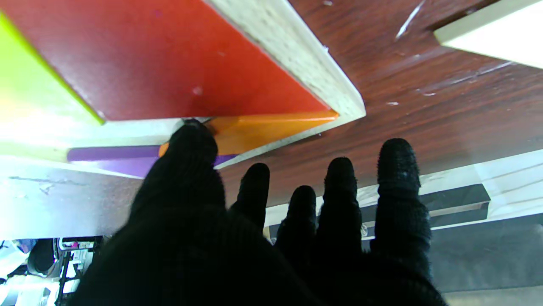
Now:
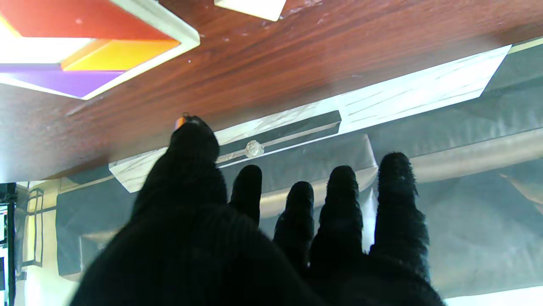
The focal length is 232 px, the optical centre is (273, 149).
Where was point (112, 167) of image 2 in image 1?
hidden
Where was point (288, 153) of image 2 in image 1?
hidden
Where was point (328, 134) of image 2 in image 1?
[469, 219]
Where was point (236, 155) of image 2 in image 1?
hidden
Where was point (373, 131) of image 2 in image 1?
out of view
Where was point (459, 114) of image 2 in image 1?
out of view
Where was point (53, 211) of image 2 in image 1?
hidden
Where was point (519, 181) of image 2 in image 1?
out of view
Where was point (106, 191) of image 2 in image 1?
hidden
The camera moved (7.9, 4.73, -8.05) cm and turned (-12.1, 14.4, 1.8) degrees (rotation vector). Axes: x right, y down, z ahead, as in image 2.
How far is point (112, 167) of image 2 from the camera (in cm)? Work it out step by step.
In image 1: hidden, so can't triangulate
Depth by eye ≈ 62.3 cm
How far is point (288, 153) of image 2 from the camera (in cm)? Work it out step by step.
In image 1: hidden, so can't triangulate
Depth by eye ≈ 51.3 cm
